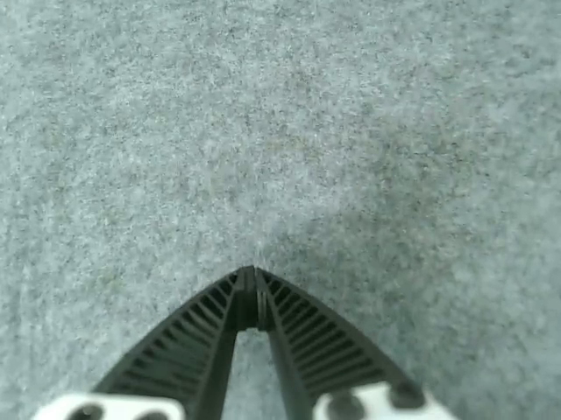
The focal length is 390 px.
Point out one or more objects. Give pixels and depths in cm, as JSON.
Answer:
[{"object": "table", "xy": [280, 114], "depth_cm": 18.9}]

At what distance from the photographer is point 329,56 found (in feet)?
0.653

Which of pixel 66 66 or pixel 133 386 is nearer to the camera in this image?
pixel 133 386

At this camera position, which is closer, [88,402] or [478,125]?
[88,402]

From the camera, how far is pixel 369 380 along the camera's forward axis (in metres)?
0.082

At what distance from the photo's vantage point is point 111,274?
166 mm

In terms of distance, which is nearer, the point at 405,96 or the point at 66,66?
the point at 405,96

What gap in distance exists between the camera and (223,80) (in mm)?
199

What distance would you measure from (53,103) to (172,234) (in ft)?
0.328

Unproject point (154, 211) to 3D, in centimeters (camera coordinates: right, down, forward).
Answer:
(-5.5, 0.0, 17.5)

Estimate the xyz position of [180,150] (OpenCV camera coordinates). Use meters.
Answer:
(-0.046, -0.029, 0.186)

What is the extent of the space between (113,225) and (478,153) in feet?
0.532

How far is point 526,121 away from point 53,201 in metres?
0.216

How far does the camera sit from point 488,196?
16.5 centimetres

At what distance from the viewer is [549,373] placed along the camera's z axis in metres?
0.140

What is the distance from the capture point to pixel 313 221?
168 millimetres

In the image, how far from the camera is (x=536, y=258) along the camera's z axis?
156mm

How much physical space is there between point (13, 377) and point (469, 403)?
0.560 feet
